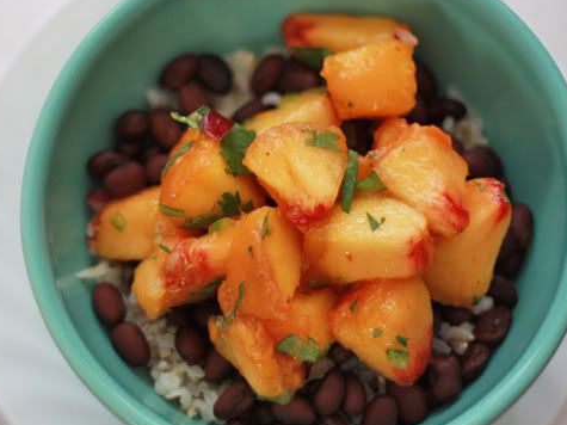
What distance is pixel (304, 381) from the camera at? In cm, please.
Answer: Close to 31 centimetres.
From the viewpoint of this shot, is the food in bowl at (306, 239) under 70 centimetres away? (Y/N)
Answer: Y
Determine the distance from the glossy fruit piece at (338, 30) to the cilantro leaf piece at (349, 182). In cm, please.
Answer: About 6 centimetres, straight-line.
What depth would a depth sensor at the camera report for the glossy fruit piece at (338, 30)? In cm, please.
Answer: Looks like 34 centimetres.
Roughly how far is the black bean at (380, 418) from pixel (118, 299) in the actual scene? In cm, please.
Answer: approx 7 centimetres
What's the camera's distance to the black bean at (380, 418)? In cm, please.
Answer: I'd say 31 centimetres.
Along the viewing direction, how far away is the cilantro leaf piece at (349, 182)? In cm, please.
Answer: Looks like 30 centimetres.
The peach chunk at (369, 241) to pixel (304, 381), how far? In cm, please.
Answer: 4 centimetres
